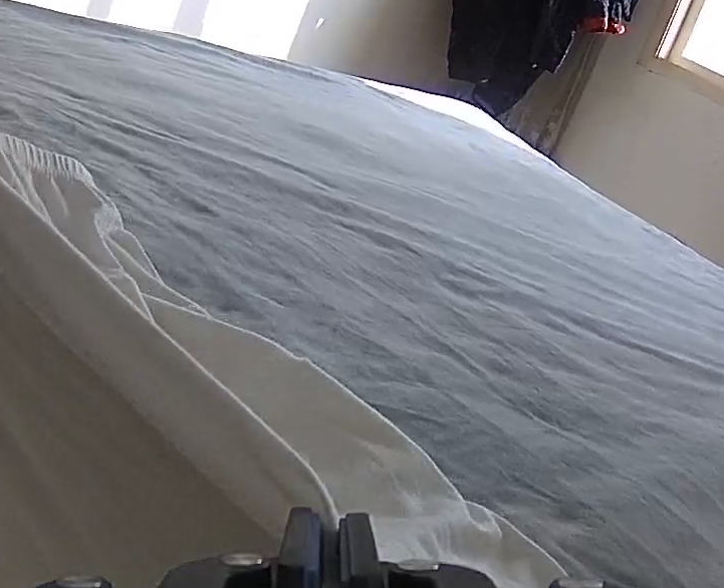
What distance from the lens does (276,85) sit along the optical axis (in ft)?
3.94

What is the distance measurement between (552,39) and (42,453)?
2.50 m

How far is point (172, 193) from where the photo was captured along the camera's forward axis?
528 millimetres

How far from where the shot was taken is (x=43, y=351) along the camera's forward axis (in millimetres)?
249

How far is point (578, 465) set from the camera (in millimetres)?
395

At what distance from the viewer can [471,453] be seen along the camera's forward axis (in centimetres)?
35.7

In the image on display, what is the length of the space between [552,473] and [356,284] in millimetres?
198

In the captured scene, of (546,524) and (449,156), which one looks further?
(449,156)

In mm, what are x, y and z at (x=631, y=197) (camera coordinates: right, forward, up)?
(1004, 2661, 371)

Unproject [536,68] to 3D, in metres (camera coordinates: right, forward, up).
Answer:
(0.621, 2.531, 0.805)

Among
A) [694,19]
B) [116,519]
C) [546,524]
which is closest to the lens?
[116,519]

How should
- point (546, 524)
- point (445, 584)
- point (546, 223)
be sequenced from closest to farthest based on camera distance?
point (445, 584) < point (546, 524) < point (546, 223)

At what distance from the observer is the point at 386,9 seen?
2.46m

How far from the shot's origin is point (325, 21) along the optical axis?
2.33m

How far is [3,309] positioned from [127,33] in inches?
36.82

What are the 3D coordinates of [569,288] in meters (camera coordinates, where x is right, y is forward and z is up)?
(0.210, 0.739, 0.007)

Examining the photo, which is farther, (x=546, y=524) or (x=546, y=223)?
(x=546, y=223)

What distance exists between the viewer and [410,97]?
5.635 ft

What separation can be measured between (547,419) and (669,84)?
2509 millimetres

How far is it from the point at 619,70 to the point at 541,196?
5.721 ft

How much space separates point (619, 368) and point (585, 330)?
6.0cm

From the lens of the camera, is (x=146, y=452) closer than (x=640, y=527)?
Yes

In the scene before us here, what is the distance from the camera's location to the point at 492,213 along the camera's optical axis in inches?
35.64
